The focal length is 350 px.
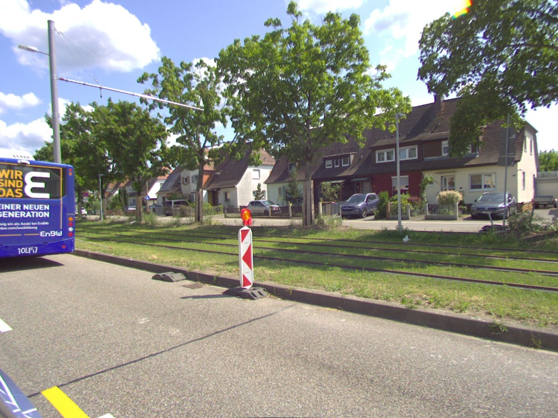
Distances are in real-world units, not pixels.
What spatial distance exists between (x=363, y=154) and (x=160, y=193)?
38.5 meters

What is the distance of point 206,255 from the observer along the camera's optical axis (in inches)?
436

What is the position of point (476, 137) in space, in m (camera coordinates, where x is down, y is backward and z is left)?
(-2.63, -13.16, -7.45)

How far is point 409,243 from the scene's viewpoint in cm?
1171

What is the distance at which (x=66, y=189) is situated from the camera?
10.2 meters

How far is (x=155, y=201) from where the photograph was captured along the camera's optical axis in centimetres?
6091

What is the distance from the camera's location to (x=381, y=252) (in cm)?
1027

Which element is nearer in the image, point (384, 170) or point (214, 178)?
point (384, 170)

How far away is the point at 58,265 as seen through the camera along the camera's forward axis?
33.6 feet

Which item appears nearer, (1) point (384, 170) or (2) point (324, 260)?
(2) point (324, 260)

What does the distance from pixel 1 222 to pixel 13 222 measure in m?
0.22

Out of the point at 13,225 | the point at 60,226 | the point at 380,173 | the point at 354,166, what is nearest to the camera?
the point at 13,225

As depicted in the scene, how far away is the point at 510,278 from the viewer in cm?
651

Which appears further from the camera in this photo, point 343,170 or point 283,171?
point 283,171

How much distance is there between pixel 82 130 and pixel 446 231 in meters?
40.0

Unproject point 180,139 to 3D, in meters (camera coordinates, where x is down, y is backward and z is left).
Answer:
(-4.91, -25.20, 7.12)

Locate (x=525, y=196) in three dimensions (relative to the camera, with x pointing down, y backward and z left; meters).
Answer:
(-0.87, -25.18, -17.77)

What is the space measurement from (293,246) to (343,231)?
3814mm

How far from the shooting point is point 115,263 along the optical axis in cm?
1025

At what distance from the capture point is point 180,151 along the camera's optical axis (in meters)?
29.2

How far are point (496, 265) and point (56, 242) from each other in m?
10.7

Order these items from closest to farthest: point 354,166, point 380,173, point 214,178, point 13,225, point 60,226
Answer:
point 13,225 < point 60,226 < point 380,173 < point 354,166 < point 214,178

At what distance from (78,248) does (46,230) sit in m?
0.90
